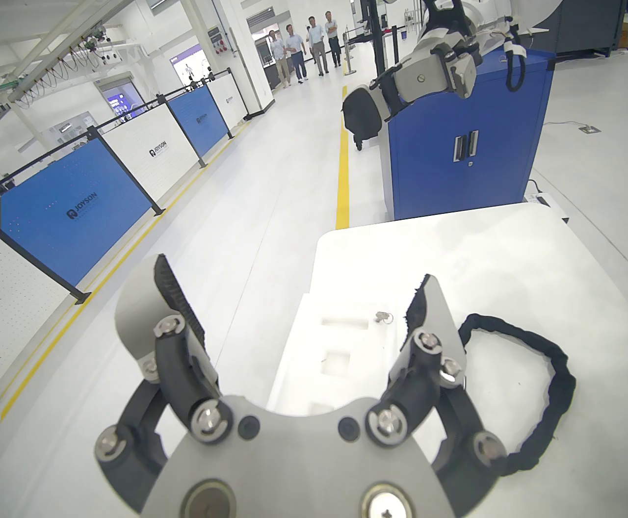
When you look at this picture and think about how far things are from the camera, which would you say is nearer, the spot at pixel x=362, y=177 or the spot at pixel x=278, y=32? The spot at pixel x=362, y=177
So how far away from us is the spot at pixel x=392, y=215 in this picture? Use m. Approx. 1.37 metres
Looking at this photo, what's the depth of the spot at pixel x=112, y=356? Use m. Approx. 1.61 metres
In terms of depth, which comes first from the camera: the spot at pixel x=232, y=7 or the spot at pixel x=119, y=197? The spot at pixel x=119, y=197
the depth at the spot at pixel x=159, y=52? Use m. Approx. 5.04 metres
